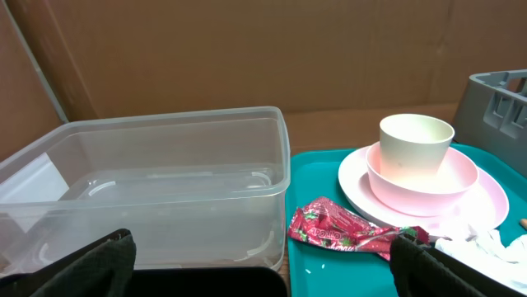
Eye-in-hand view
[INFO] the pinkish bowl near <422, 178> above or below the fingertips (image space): above
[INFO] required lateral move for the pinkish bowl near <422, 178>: right
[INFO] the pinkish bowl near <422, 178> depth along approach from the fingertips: 0.19 meters
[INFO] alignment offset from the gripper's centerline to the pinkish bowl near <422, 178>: 0.18 meters right, then 0.09 meters down
